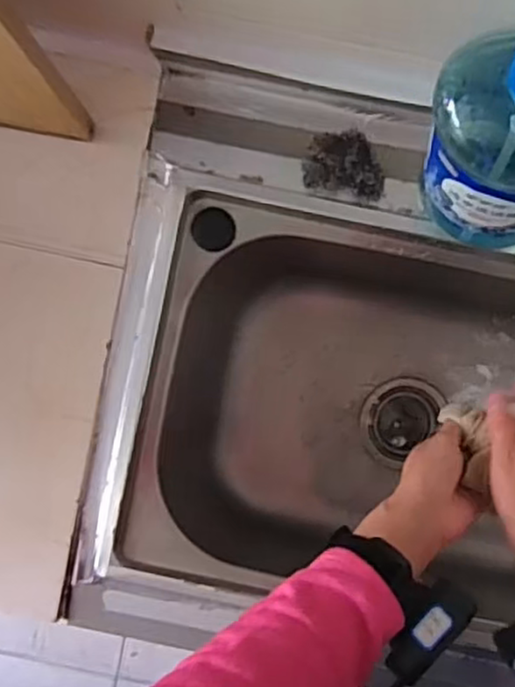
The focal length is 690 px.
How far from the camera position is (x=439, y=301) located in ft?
2.557

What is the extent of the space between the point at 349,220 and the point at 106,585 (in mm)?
405

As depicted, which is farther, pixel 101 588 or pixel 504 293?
pixel 504 293

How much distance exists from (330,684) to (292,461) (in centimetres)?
42.4

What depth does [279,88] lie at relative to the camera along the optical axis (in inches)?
25.50

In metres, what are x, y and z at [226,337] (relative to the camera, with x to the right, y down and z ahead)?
(-0.029, -0.003, 0.796)

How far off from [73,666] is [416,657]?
3.855ft

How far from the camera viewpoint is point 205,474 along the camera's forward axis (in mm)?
800

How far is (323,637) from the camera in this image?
0.399m

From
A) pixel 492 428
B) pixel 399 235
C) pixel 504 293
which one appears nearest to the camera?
pixel 492 428

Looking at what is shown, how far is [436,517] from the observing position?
468 millimetres

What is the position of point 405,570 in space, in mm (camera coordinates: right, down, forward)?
(98, 150, 436)

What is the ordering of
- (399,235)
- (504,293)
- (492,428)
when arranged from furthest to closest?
(504,293) → (399,235) → (492,428)

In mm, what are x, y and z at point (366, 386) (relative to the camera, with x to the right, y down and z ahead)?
(132, 52, 808)

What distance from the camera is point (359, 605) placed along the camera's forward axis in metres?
0.409

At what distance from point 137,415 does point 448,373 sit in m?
0.354

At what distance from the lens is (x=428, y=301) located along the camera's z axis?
2.570 ft

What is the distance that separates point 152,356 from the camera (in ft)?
2.166

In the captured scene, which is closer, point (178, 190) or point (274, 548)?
point (178, 190)

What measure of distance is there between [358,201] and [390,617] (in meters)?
0.372

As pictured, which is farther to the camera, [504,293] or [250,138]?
[504,293]

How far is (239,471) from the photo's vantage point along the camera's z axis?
80.8 centimetres

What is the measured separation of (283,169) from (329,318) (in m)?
0.207
